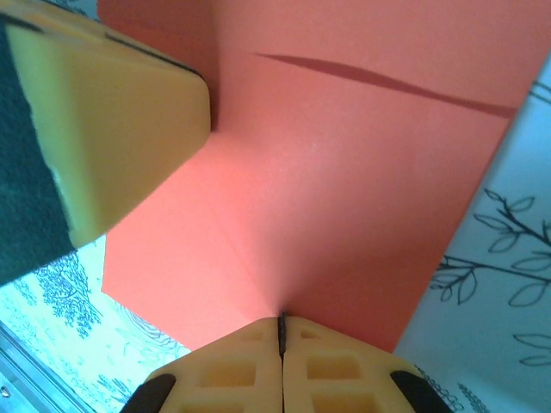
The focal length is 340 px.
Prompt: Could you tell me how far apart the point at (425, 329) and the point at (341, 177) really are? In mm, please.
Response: ~39 mm

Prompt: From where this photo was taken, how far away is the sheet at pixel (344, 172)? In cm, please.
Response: ~7.0 cm

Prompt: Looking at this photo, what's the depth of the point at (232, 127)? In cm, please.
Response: ~7.9 cm

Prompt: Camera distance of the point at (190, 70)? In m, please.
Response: ~0.076 m

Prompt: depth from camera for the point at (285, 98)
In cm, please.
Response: ~7.0 cm

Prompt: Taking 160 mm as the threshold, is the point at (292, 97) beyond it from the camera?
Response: no

